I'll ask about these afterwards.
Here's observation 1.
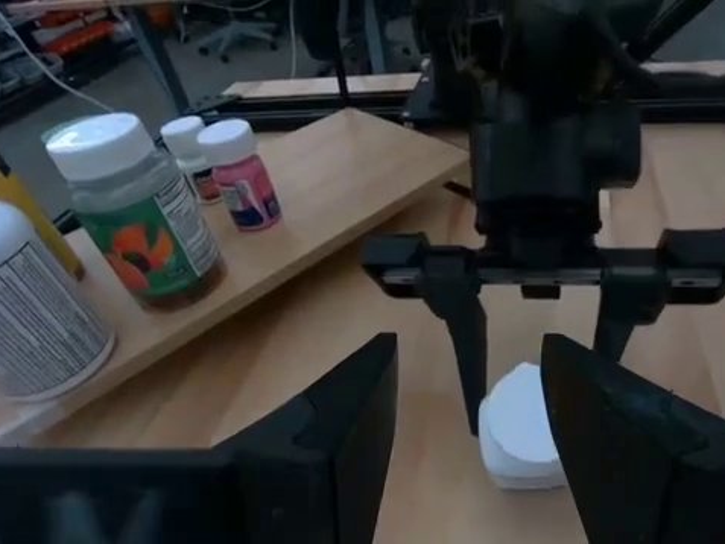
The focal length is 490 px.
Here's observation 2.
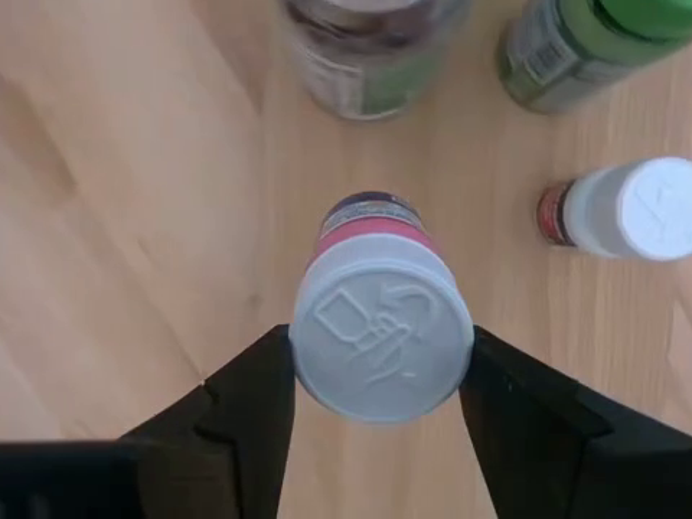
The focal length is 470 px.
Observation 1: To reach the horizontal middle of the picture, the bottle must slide right.
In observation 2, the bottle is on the right.
